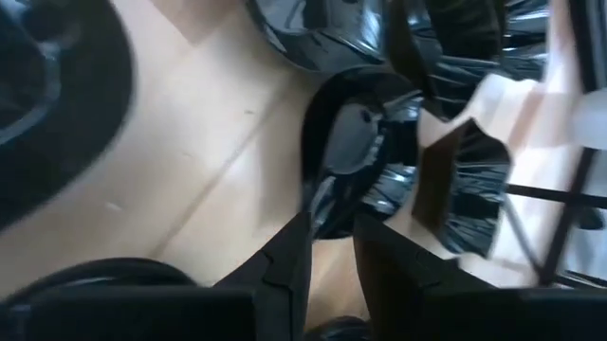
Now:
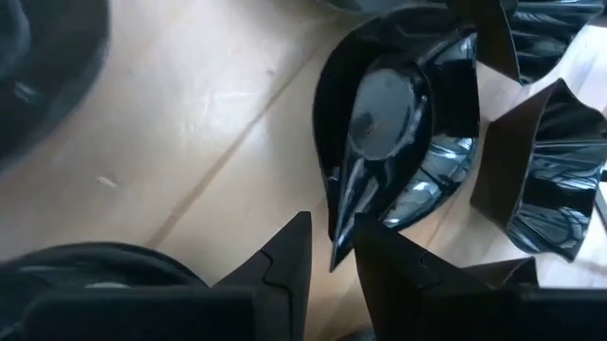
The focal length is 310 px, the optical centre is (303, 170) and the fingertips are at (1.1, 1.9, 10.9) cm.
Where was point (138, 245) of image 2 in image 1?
[141, 257]
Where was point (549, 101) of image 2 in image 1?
[466, 133]
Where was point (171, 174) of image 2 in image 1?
[169, 196]
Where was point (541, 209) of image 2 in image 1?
[462, 218]
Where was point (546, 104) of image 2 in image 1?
[464, 135]
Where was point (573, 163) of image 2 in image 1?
[484, 180]
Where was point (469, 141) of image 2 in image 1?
[413, 168]
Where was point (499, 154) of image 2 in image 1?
[431, 174]
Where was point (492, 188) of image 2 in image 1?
[426, 201]
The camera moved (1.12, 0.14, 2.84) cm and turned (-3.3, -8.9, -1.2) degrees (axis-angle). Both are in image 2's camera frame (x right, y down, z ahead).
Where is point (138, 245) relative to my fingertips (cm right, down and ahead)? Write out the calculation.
Match in image 1: (141, 257)
Lens distortion: small
Corrected for the turn = (141, 257) rotated by (3.3, 8.9, 1.2) degrees = (198, 230)
Disparity in x = 198 − 138 = 60 px
Pixels from centre = 198 − 303 = -105 px
Depth = (focal length × move right − pixels from centre × move ahead) ÷ disparity = (310 × 1.12 − (-105) × 2.84) ÷ 60 = (347.2 − (-298.2)) ÷ 60 = 645.4 ÷ 60 = 10.8 cm
Right of the camera = (x − centre x) × depth ÷ focal length = (138 − 303) × 10.8 ÷ 310 = -5.7 cm
Down from the camera = (y − centre y) × depth ÷ focal length = (245 − 170) × 10.8 ÷ 310 = 2.6 cm
Offset = (right, down, depth) − fingertips = (-5.7, 2.6, 10.8) − (1.1, 1.9, 10.9) = (-6.8, 0.7, -0.1) cm
Between the fingers? no
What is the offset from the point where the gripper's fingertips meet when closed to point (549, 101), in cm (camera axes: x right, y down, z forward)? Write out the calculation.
Match in image 1: (466, 133)
Lens distortion: small, but the point shifts too little to triangulate reliably
Depth by eye ≈ 16.5 cm
Right of the camera ≈ 13.3 cm
Down from the camera ≈ -3.7 cm
Offset = (right, down, depth) − fingertips = (13.3, -3.7, 16.5) − (1.1, 1.9, 10.9) = (12.2, -5.6, 5.6) cm
Between the fingers? no
